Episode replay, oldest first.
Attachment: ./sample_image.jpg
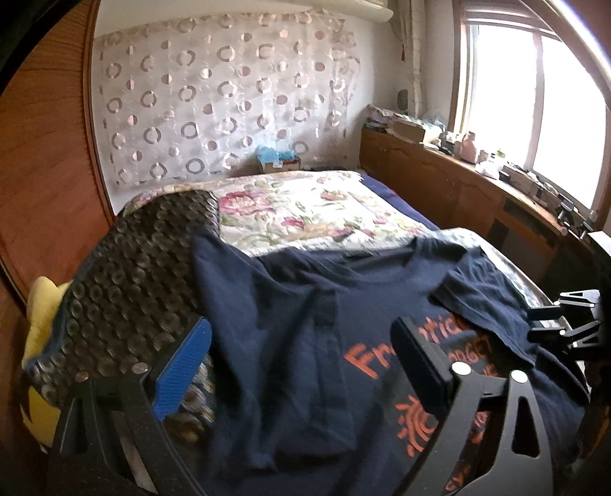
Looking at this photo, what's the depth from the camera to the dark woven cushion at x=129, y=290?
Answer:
173 mm
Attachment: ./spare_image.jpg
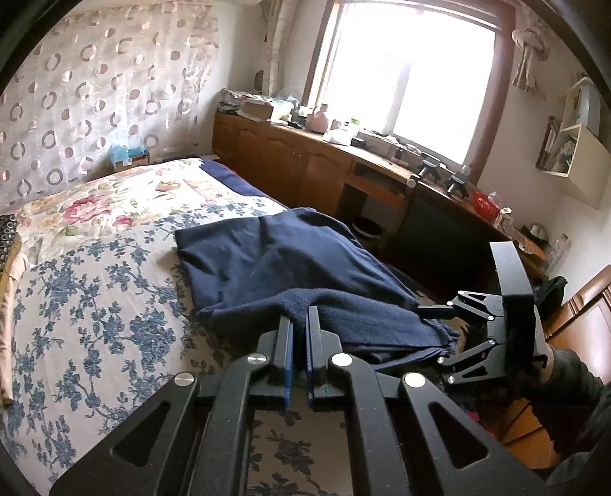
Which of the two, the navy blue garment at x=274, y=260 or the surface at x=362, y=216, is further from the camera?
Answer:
The surface at x=362, y=216
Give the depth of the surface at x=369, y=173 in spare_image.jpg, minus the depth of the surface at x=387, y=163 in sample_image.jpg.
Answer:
-513 mm
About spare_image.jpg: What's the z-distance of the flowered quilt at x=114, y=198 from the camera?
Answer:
769 mm
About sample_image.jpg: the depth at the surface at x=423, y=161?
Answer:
1440 mm
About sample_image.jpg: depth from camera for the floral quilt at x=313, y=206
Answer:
1050 mm
